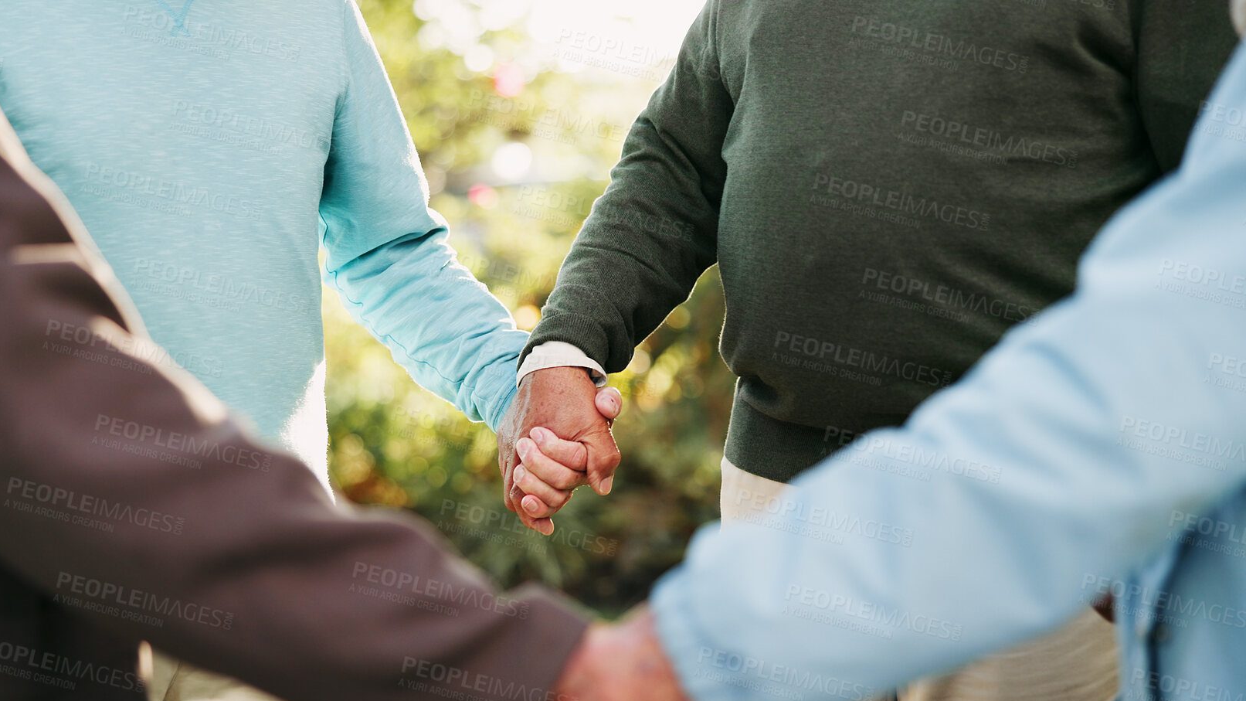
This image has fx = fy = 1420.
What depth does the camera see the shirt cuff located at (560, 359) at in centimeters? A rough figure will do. 147
